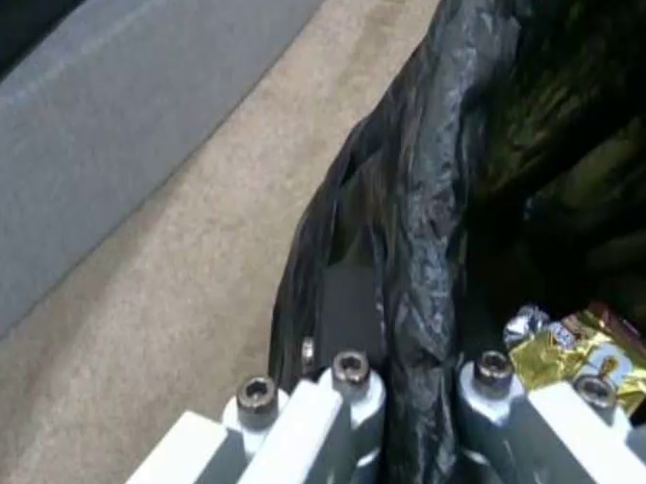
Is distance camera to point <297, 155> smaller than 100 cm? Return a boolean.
true

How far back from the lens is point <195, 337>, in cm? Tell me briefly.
48.7 cm.

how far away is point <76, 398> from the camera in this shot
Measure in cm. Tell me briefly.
Approximately 45.3 cm.

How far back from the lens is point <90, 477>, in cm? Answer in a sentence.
I'd estimate 41.9 cm.

